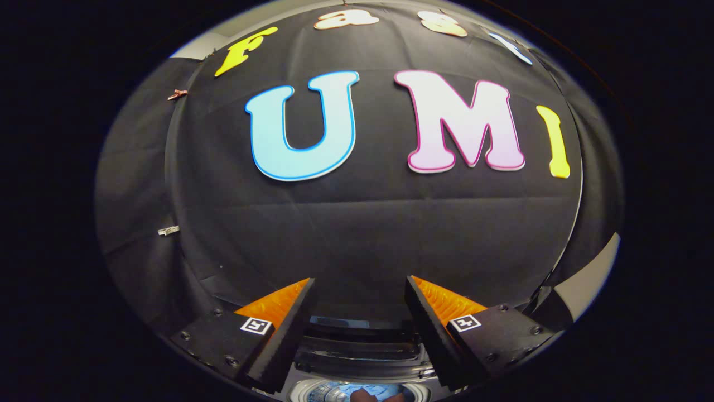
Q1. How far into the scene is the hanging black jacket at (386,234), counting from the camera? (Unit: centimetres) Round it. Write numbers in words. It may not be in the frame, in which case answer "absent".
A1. absent

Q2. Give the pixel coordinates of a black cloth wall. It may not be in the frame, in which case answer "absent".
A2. (368,234)

